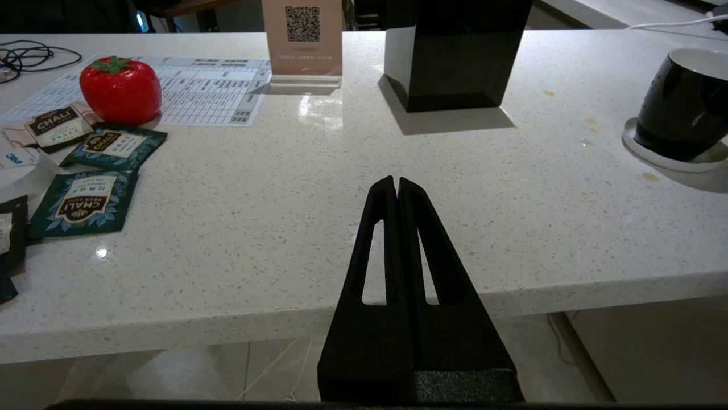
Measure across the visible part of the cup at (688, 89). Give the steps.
True size ~ 12.1 cm
Edge pixels: (675, 159), (697, 49)
Size in pixels = sqrt((697 - 675)**2 + (159 - 49)**2) = 112 px
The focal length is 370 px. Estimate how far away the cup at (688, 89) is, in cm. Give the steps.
Depth = focal length * true size / size in pixels = 370 * 12.1 / 112 = 40.0 cm
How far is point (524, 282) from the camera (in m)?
0.292
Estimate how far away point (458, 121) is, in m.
0.477
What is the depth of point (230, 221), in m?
0.333
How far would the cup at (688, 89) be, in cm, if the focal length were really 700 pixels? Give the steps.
Depth = focal length * true size / size in pixels = 700 * 12.1 / 112 = 75.6 cm
